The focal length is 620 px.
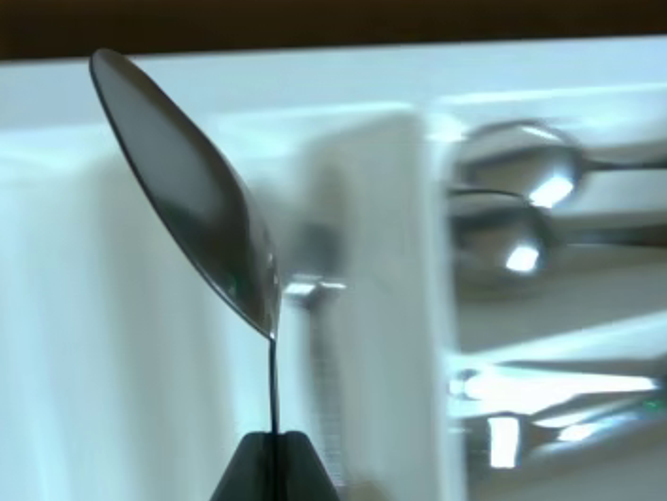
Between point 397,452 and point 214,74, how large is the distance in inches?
6.72

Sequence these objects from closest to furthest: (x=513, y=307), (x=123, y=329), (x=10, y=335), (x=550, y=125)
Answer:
(x=10, y=335), (x=123, y=329), (x=513, y=307), (x=550, y=125)

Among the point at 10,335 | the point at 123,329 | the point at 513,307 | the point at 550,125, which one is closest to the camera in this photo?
the point at 10,335

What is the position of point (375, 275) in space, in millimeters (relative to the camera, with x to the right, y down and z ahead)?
(17, 10, 257)

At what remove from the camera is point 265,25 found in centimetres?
25.0

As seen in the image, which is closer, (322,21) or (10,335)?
(10,335)

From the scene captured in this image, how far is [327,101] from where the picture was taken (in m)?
0.21

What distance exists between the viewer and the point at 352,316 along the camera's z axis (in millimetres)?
273

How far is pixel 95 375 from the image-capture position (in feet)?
0.78

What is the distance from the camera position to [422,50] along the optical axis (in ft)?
0.72

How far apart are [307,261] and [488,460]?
0.437 feet

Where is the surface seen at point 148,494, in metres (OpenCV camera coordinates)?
(-0.077, 0.101, 0.248)

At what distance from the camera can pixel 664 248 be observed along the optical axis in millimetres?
325

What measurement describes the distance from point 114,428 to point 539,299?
189 mm

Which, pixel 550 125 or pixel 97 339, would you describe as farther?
pixel 550 125

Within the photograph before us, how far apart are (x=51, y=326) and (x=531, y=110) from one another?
0.702 ft

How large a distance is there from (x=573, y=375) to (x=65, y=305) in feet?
0.80

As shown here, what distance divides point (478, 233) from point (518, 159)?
40 mm

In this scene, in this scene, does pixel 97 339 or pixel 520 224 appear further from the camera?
pixel 520 224

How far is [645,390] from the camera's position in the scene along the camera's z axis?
1.086 ft

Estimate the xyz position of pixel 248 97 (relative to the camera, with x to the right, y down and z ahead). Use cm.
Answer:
(-2.8, -5.0, 20.0)

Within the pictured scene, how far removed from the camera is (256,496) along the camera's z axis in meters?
0.07

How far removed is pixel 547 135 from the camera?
0.29 m
